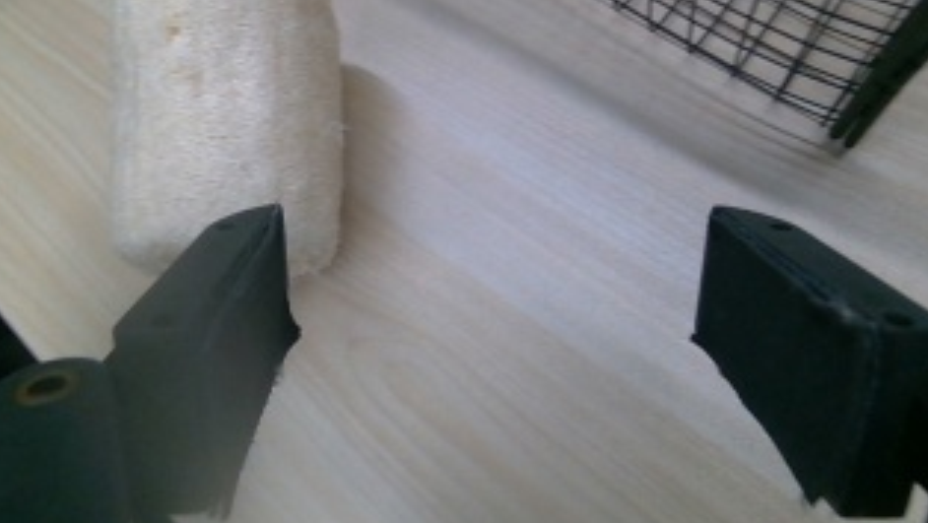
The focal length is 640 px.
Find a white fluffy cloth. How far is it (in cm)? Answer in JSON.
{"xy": [226, 28], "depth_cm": 16.4}
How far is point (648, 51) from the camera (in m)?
0.188
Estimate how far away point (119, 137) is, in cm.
16.3
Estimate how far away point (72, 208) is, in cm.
23.4
